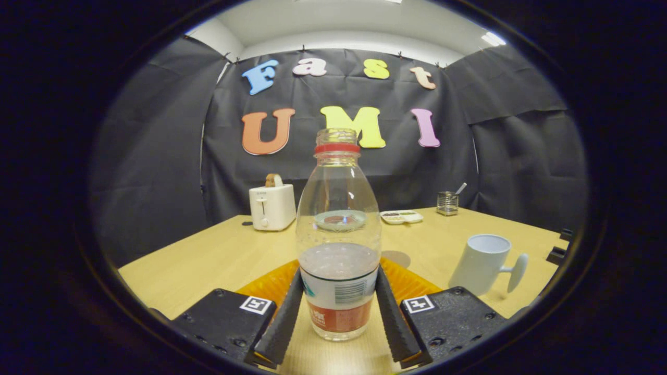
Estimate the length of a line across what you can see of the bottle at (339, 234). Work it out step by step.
Real size ≈ 5.5 cm
Opposite edges: (296, 234), (380, 234)
Apparent size = 380 - 296 = 84 px
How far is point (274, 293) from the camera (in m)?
0.09
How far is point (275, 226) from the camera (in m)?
0.53
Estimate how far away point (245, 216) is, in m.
0.75
